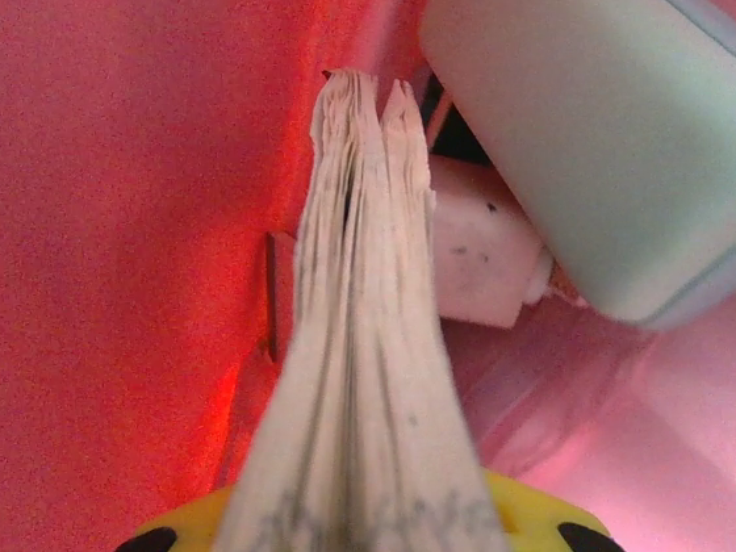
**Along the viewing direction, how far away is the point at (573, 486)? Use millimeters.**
roughly 241 millimeters

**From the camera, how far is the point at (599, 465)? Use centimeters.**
roughly 23.1 centimeters

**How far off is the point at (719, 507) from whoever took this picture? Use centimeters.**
roughly 19.1 centimeters

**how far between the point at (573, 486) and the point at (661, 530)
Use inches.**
roughly 1.6 inches

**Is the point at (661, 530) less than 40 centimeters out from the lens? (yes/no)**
yes

